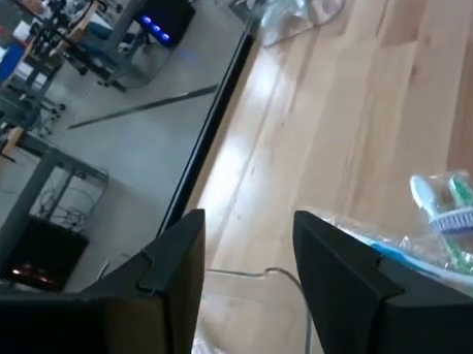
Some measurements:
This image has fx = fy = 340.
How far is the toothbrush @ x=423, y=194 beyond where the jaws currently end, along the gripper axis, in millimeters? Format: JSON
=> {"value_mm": 143}
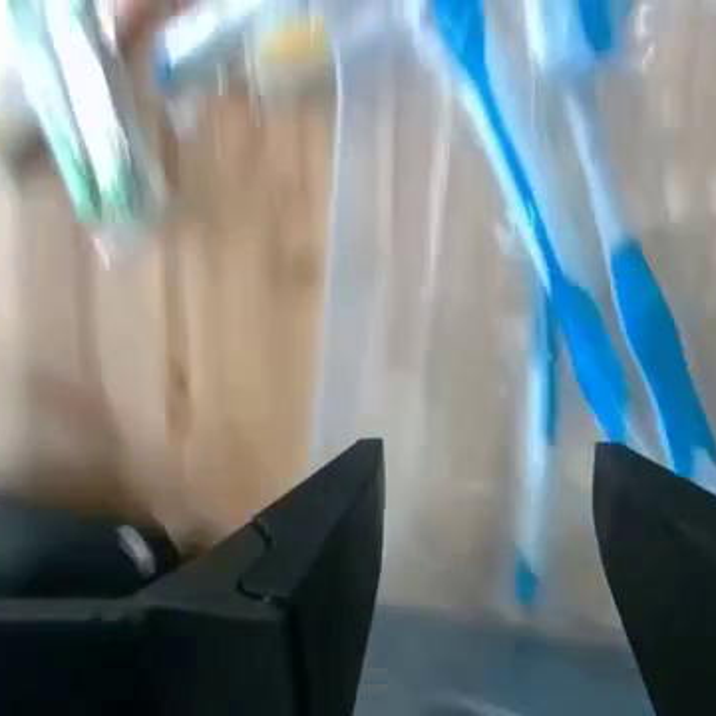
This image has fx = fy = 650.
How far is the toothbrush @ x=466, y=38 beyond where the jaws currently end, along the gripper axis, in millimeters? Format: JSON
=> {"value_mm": 115}
